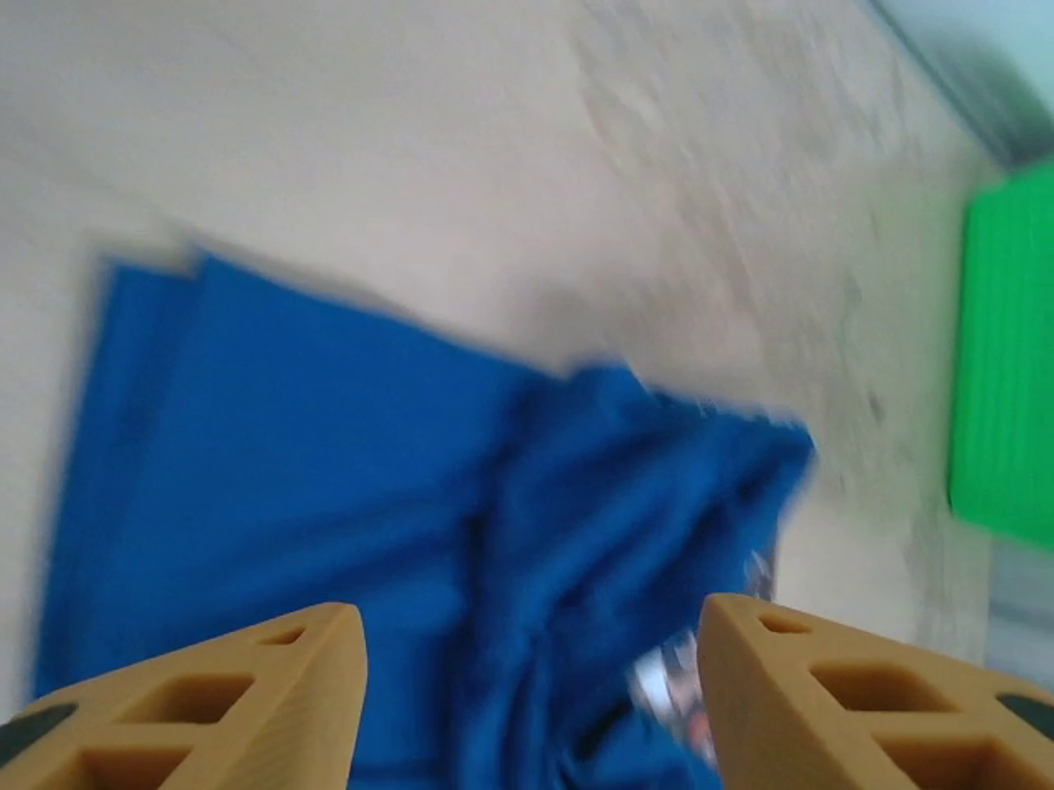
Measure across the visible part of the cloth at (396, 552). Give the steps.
Actual span ≈ 19.8 cm
Edge pixels: (69, 463), (677, 630)
Span in pixels = √((677 − 69)² + (630 − 463)²) = 631 px
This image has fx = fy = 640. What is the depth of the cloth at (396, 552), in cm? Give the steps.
Depth = focal length × actual span / span in pixels = 640 × 19.8 / 631 = 20.1 cm
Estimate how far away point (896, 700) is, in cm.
7.0
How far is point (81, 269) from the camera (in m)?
0.168
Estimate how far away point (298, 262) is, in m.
0.204
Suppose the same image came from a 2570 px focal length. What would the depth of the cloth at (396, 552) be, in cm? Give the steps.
Depth = focal length × actual span / span in pixels = 2570 × 19.8 / 631 = 80.6 cm
